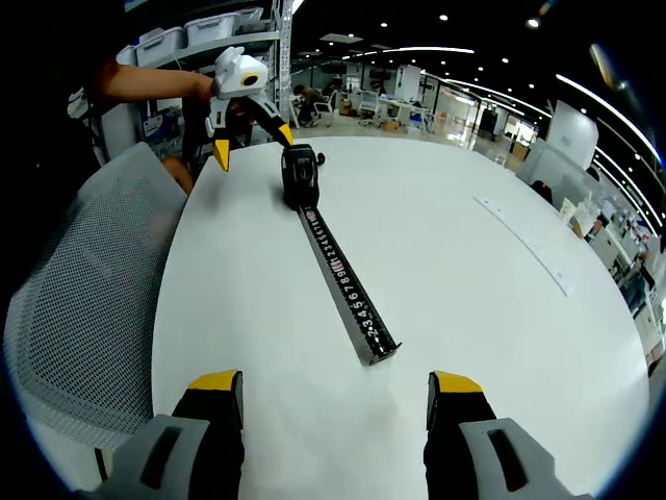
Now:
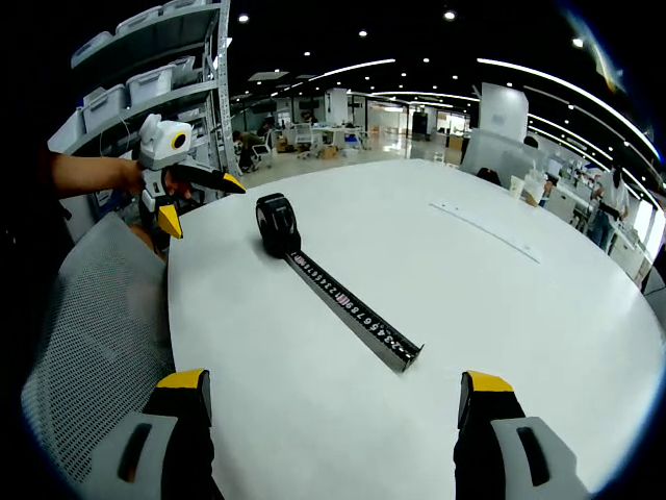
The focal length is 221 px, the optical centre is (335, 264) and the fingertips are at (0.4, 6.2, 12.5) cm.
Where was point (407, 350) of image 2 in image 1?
[382, 343]
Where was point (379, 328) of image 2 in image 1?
[362, 308]
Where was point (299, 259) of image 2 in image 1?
[310, 215]
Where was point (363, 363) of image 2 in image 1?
[335, 341]
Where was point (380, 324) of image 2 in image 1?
[365, 304]
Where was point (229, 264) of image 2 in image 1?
[244, 205]
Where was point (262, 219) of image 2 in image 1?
[285, 167]
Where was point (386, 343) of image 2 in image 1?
[363, 327]
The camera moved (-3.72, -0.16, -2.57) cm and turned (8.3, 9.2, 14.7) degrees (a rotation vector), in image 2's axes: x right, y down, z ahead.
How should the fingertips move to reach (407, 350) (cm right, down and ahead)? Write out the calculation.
Same point in image 1: (382, 343)
Lens distortion: too large to triangulate
Depth by eye ~ 18.6 cm
Right of the camera ~ 6.7 cm
Down from the camera ~ 8.0 cm
From the fingertips = (right, down, depth) - fingertips = (6.7, 8.0, 18.6) - (0.4, 6.2, 12.5) = (6.3, 1.8, 6.1) cm
Between the fingers? no
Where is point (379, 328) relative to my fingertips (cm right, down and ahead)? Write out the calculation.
Same point in image 1: (362, 308)
Lens distortion: small
Without the rotation = (362, 308) rotated by (-8.3, -9.2, -14.7) degrees = (342, 337)
Shift in x = 342 - 379 = -37 px
Pixels from centre = 342 - 335 = 7 px
Depth = (focal length * move right - pixels from centre * move ahead) / shift = (221 * (-3.72) - 7 * (-2.57)) / (-37) = (-822.12 - (-17.99)) / (-37) = -804.13 / (-37) = 21.7 cm
Right of the camera ~ 4.5 cm
Down from the camera ~ 6.6 cm
From the fingertips = (right, down, depth) - fingertips = (4.5, 6.6, 21.7) - (0.4, 6.2, 12.5) = (4.1, 0.4, 9.2) cm
Between the fingers? no
